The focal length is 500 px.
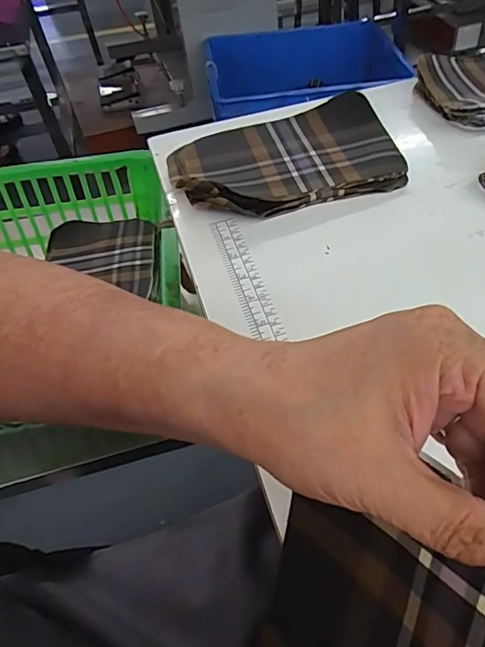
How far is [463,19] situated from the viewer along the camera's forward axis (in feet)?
6.967

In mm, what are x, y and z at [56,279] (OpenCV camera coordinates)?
(-91, -23, 261)

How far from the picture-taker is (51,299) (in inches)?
9.91

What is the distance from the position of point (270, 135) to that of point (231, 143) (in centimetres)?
4.2

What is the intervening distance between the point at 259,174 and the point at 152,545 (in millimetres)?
328

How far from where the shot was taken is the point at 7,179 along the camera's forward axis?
72.5cm

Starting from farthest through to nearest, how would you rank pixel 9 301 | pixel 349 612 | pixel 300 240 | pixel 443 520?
pixel 300 240 > pixel 9 301 > pixel 349 612 > pixel 443 520

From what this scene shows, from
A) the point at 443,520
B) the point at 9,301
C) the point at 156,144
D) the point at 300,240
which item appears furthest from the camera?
the point at 156,144

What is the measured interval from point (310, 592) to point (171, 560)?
0.535ft

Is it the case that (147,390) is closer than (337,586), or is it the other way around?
(147,390)

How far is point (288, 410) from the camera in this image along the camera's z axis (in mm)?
166

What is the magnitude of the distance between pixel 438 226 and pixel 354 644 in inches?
12.34

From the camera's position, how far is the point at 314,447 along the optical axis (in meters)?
0.162

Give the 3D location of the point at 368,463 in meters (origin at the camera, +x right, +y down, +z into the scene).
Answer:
(0.040, 0.044, 0.158)

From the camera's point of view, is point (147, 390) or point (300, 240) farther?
point (300, 240)

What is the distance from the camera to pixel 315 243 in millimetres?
410

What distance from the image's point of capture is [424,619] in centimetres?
18.9

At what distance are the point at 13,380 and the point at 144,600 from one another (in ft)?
0.620

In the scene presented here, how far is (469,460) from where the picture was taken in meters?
0.186

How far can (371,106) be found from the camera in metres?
0.505

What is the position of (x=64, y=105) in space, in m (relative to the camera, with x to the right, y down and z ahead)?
(-0.624, -0.777, 1.817)

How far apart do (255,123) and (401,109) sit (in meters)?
0.160
